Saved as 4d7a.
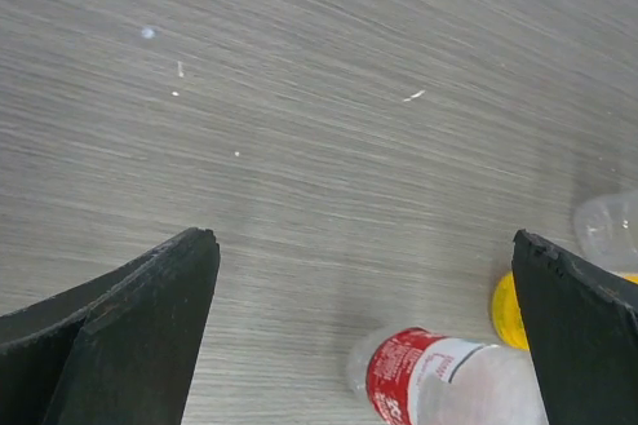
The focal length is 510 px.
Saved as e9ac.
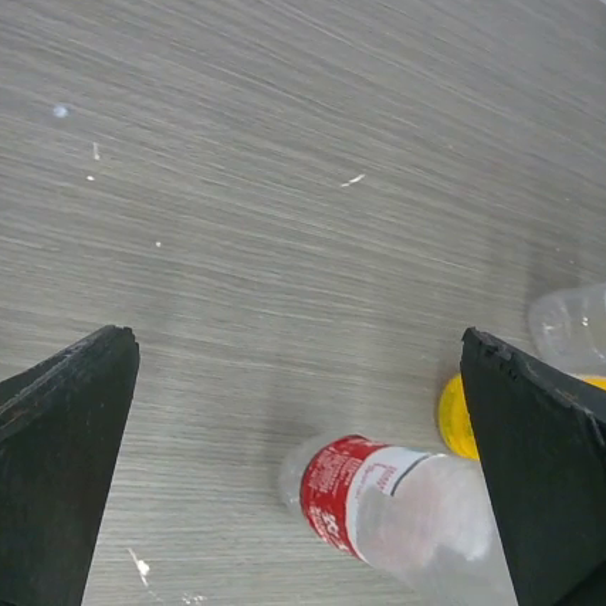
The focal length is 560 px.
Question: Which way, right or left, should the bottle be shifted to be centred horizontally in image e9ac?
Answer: Left

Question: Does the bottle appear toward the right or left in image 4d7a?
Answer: Right

